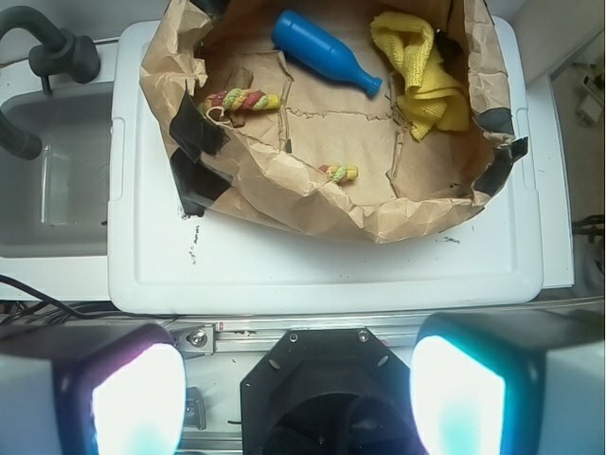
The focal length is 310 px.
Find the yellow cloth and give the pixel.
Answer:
(422,72)

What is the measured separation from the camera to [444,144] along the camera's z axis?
274mm

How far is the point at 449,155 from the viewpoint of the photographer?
0.27m

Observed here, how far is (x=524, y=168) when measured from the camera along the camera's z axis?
0.914ft

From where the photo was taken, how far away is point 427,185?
27.4cm

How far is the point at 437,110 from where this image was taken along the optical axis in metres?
0.25

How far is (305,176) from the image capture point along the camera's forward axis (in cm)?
17.4

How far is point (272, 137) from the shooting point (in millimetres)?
280

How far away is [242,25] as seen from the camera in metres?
0.29
